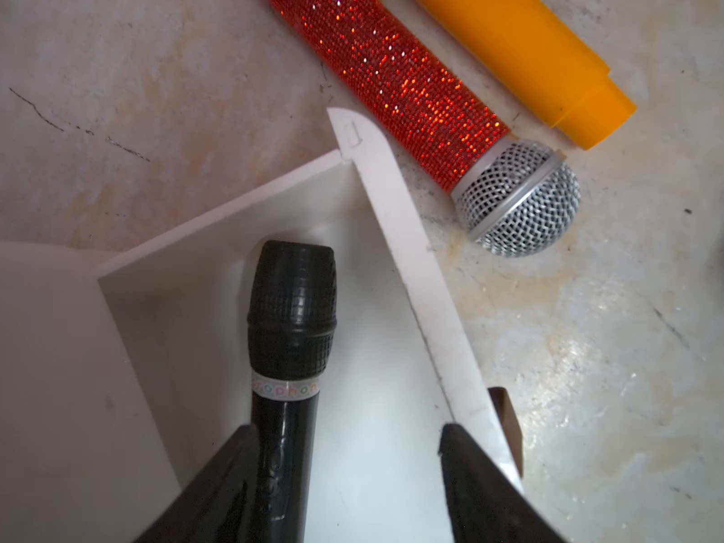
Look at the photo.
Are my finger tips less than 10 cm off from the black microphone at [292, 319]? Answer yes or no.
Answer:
Yes
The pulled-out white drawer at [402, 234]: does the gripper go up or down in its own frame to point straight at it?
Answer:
Up
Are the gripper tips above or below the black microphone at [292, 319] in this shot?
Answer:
Below
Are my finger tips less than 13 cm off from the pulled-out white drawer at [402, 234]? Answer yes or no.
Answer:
Yes
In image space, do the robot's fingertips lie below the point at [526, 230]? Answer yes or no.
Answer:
Yes
